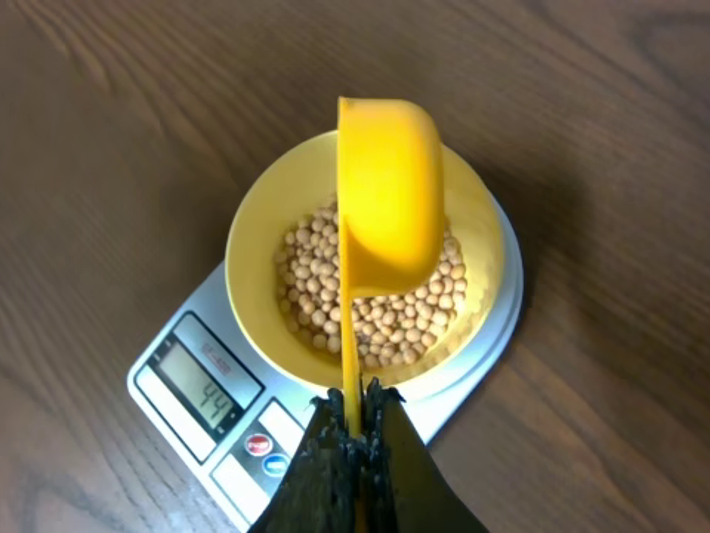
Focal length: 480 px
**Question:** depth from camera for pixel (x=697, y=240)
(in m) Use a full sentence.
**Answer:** Measured from the camera, pixel (x=697, y=240) is 0.260 meters away.

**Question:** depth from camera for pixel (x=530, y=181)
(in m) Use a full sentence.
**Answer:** Measured from the camera, pixel (x=530, y=181) is 0.287 meters away.

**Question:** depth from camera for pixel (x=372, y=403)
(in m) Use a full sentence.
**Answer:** Measured from the camera, pixel (x=372, y=403) is 0.087 meters away.

